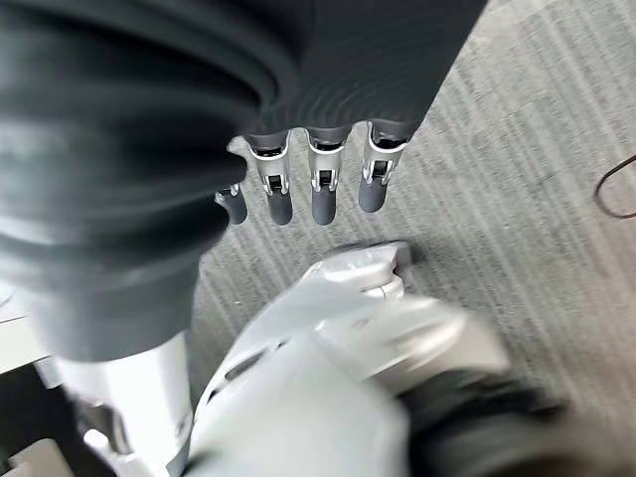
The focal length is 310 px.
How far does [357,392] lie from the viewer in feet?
0.71

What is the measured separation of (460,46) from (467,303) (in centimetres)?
63.9

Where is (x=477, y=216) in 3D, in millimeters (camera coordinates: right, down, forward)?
(333, -73, 600)

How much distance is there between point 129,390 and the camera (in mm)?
64

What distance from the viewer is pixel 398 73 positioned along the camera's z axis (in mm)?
75

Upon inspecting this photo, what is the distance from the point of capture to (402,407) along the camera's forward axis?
8.78 inches

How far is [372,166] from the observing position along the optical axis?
14.5 cm

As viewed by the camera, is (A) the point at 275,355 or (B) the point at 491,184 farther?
(B) the point at 491,184

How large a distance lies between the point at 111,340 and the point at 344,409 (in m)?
0.18

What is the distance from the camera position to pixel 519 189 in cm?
58.0

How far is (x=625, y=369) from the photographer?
1.913 feet

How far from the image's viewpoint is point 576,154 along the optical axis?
555 millimetres

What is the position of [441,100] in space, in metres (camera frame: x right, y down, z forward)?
(0.258, -0.287, 0.586)

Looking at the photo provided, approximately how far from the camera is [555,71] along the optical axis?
1.788 feet

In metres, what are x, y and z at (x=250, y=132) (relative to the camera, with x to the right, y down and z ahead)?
(-0.014, -0.033, 0.085)

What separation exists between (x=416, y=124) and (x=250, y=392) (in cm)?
18.7

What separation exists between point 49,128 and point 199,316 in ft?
2.47

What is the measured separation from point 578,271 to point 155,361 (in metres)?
0.75

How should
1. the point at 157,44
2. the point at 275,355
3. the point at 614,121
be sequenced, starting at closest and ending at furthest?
the point at 157,44, the point at 275,355, the point at 614,121

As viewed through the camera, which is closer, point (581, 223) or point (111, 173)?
point (111, 173)

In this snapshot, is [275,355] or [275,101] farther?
[275,355]

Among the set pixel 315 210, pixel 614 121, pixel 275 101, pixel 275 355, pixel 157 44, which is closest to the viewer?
pixel 157 44

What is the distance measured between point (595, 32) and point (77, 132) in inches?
31.83
